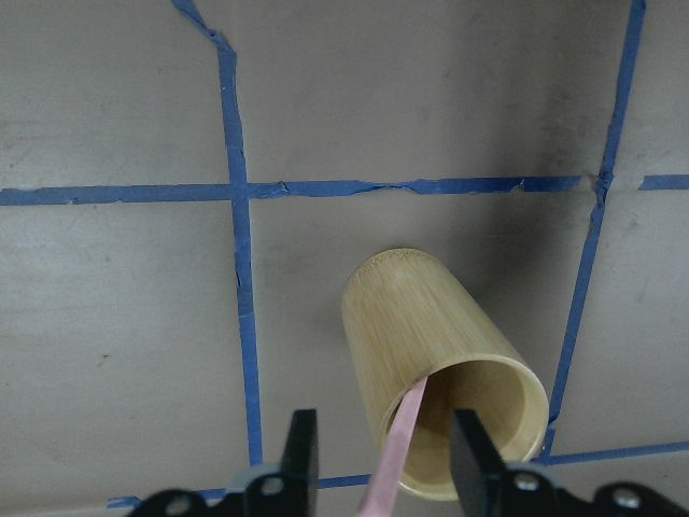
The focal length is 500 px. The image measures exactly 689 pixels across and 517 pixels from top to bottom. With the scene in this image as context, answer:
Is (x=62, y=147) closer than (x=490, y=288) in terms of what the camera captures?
Yes

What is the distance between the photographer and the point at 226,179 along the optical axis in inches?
11.58

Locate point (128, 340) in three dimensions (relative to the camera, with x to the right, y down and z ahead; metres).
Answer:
(-0.145, 0.056, 0.325)

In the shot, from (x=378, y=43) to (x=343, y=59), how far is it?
21 millimetres

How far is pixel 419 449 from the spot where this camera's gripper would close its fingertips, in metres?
0.115

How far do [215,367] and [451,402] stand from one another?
0.160m

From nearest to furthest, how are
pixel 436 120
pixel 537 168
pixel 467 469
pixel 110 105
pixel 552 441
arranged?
pixel 467 469
pixel 110 105
pixel 436 120
pixel 537 168
pixel 552 441

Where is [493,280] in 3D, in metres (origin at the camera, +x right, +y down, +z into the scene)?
(0.099, 0.018, 0.346)

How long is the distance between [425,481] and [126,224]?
0.220 m

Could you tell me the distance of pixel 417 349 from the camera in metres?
0.226

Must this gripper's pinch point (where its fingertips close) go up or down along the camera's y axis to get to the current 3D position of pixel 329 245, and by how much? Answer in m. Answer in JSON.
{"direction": "up", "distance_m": 0.067}

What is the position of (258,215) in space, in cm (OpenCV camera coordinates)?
(-5.6, -2.4, 30.5)

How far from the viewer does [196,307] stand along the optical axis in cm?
32.3

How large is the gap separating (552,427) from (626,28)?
297 mm

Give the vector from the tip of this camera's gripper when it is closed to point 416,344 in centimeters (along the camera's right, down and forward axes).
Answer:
(1.9, -1.9, 6.9)

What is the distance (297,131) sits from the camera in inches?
11.40

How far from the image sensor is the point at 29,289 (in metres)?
0.303

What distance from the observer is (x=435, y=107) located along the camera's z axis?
29.5cm

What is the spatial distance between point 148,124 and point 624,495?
27.2 centimetres

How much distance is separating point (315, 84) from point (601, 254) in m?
0.229

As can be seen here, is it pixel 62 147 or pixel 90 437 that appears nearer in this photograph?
pixel 62 147

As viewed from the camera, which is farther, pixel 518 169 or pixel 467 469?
pixel 518 169

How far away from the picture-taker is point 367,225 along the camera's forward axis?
12.51 inches

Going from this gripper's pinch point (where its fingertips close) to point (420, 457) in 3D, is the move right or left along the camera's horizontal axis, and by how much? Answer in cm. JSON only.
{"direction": "right", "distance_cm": 2.5}

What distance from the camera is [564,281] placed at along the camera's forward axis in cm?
35.4

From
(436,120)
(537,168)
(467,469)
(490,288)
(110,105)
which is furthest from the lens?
(490,288)

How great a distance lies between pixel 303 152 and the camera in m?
0.294
